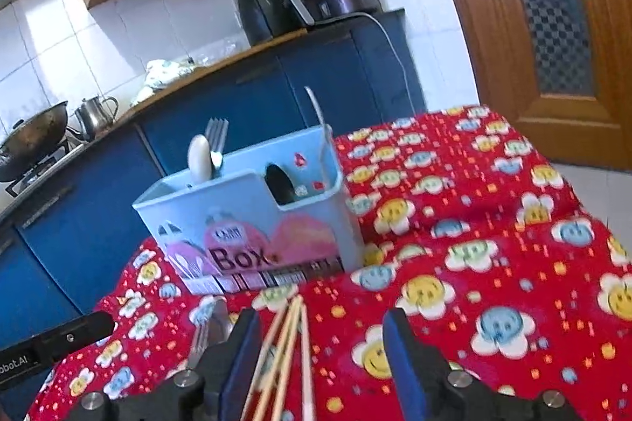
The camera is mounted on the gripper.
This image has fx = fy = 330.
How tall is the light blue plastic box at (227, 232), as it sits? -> 10.5 cm.
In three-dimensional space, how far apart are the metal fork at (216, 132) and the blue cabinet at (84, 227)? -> 55.0 cm.
